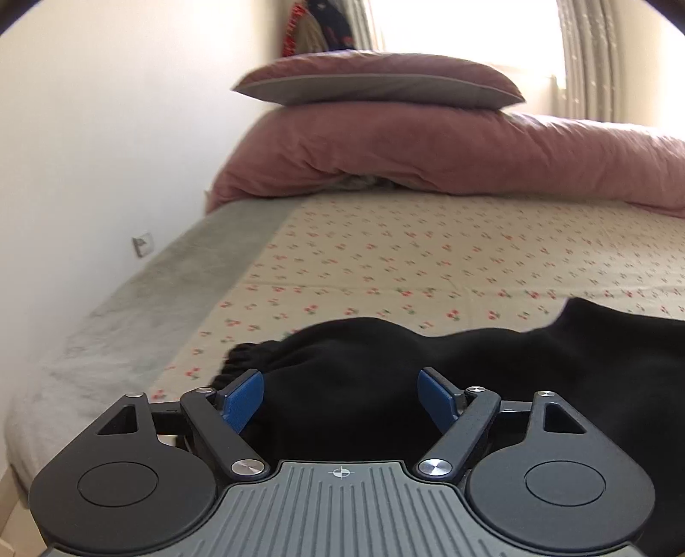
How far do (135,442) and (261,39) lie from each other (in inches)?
91.77

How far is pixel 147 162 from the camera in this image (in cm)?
102.9

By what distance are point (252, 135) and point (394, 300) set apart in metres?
0.588

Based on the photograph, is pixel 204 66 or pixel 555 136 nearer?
pixel 555 136

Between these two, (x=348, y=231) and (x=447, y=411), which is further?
(x=348, y=231)

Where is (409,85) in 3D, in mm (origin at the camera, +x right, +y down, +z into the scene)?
(144, -460, 574)

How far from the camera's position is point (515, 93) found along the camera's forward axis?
0.506 meters

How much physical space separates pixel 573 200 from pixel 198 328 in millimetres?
747

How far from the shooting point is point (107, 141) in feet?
2.711

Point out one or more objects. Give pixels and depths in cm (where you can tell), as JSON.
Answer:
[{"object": "gathered elastic waistband", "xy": [244, 356]}, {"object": "pants", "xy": [385, 378]}, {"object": "grey-pink pillow", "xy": [377, 82], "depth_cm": 58.4}, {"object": "grey blanket", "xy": [171, 291], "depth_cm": 40.8}]

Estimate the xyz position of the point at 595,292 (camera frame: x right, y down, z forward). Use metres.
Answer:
(0.318, -0.006, 0.311)

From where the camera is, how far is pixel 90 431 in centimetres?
6.3

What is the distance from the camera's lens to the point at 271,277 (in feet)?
1.367

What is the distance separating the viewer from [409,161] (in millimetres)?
573

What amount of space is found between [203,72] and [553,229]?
163.4 centimetres

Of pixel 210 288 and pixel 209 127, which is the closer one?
pixel 210 288

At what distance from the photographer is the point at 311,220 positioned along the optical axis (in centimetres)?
54.8

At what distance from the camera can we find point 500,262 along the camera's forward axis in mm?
393
